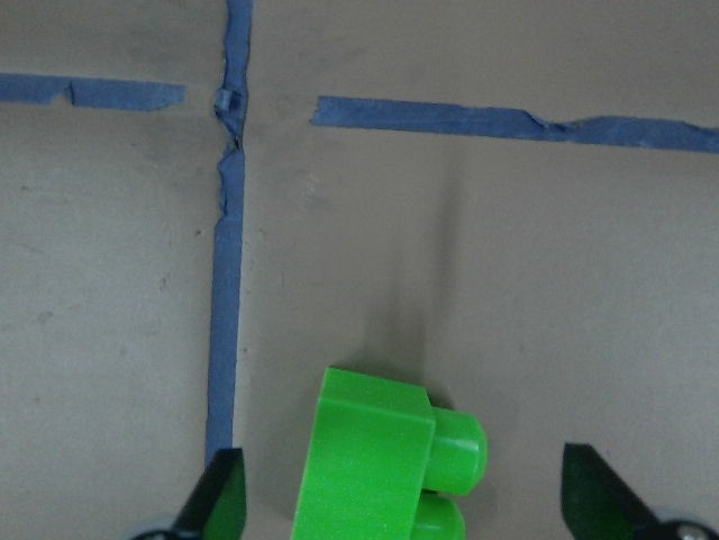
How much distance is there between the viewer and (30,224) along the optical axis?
189 mm

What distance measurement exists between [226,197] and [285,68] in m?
0.049

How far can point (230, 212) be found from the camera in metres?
0.187

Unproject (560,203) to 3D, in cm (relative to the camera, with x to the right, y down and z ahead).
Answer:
(7.0, -2.4, 18.4)

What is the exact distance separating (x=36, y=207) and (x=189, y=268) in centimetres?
5.9

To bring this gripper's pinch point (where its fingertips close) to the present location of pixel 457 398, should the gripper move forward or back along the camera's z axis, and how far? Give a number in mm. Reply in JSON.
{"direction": "forward", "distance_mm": 33}

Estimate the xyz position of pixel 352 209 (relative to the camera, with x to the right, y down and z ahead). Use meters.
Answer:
(-0.003, -0.021, 0.186)

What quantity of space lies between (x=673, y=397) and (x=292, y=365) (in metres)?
0.141

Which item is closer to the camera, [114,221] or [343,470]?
[343,470]

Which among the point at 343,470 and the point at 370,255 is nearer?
the point at 343,470

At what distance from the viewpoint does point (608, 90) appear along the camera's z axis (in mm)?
179

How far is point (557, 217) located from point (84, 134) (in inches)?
6.69

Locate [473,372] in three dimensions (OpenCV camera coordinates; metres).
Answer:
(0.041, 0.038, 0.192)

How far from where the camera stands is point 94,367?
19.6cm

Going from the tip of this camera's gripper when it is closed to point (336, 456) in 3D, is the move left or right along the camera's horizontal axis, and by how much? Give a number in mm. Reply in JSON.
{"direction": "left", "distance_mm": 20}

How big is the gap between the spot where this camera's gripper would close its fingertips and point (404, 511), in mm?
19

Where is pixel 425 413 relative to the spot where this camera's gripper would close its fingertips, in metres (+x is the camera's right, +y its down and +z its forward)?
(0.008, -0.012, 0.007)

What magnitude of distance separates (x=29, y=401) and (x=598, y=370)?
0.213 metres

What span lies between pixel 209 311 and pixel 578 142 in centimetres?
14.4

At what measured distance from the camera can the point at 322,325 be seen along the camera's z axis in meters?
0.191

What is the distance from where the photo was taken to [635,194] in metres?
0.183

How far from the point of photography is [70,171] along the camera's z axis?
18.7 cm

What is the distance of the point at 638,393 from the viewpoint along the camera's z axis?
192 mm

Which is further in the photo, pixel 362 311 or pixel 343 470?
pixel 362 311

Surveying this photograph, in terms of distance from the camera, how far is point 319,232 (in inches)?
7.36
